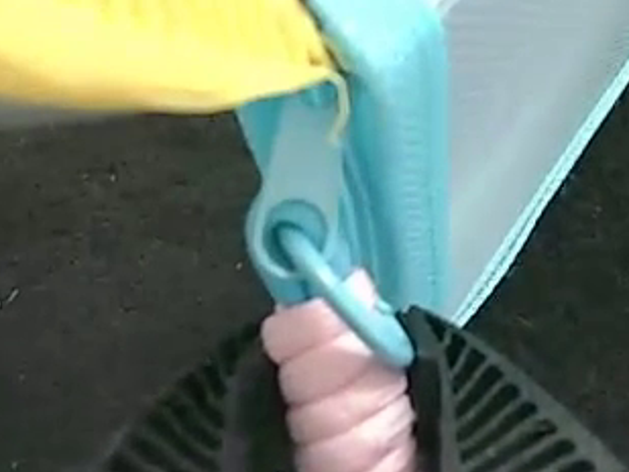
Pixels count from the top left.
Determine whether the spot at pixel x=119, y=222 or the spot at pixel x=290, y=64 is closer to the camera.
Answer:
The spot at pixel x=290, y=64.
Between the spot at pixel x=342, y=332 and the spot at pixel x=241, y=178, which is further from where the shot was taken?
Answer:
The spot at pixel x=241, y=178.
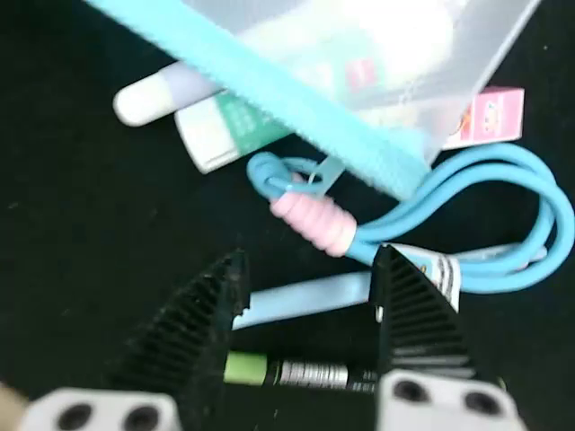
Determine whether the green pen seen at x=287, y=370 or the pink eraser seen at x=490, y=118 is closer to the camera.
Answer:
The pink eraser.
Between the light blue strip seen at x=301, y=299 and the spot at pixel x=452, y=411, which is further from where the shot was taken?
Answer:
The light blue strip seen at x=301, y=299.
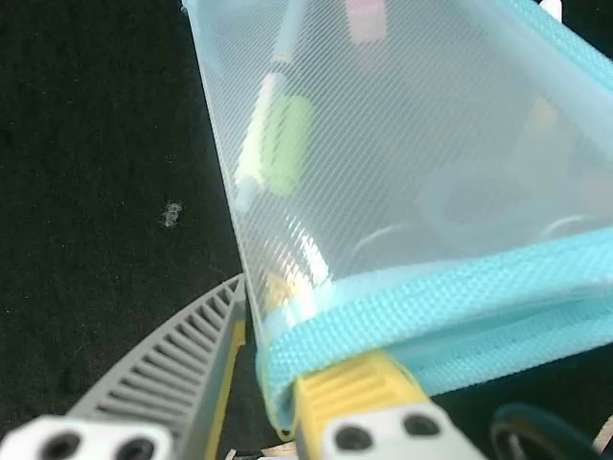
Determine whether the spot at pixel x=109, y=110 or the spot at pixel x=485, y=365 is closer to the camera.
Answer:
The spot at pixel x=485, y=365.
Between the spot at pixel x=511, y=346 and the spot at pixel x=27, y=348, which is further from where the shot was taken?
Answer:
The spot at pixel x=27, y=348.
